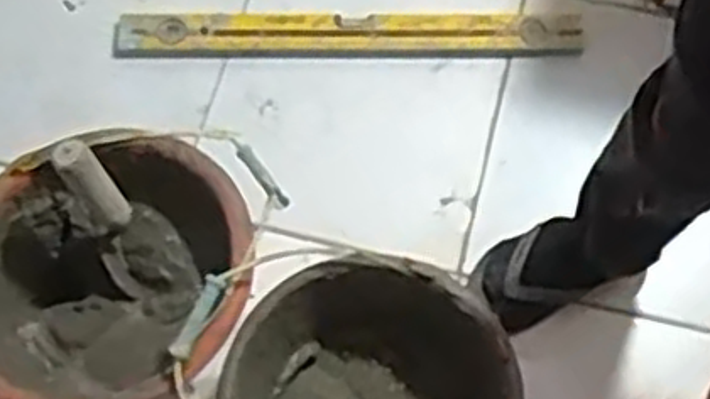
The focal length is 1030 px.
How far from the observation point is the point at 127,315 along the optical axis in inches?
44.26

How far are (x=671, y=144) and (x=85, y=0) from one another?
2.800ft

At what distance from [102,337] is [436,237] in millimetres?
395

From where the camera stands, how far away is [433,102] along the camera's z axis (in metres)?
1.31

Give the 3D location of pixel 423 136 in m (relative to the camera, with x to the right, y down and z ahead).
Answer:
(0.087, -0.080, 1.298)

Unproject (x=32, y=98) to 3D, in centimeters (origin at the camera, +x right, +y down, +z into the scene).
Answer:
(-40.1, -12.8, 133.9)

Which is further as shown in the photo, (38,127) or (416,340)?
(38,127)

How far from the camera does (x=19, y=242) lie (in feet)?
3.74

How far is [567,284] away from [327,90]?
0.40 m

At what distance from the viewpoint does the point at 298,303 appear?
1.13 metres

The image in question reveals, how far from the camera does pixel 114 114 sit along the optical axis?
4.383ft

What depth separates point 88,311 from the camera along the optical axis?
1162 mm

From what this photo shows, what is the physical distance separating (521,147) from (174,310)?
45.6cm

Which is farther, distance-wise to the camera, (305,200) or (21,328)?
(305,200)

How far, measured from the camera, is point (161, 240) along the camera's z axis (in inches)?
45.16

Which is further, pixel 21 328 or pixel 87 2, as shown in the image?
pixel 87 2

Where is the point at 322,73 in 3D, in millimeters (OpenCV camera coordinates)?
(-42, -163, 1339)

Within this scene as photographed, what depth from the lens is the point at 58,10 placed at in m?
1.37

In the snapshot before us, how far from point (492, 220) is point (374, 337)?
20.9 cm

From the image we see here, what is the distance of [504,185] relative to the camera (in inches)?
49.54

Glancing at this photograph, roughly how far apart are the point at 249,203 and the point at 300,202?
0.659 ft
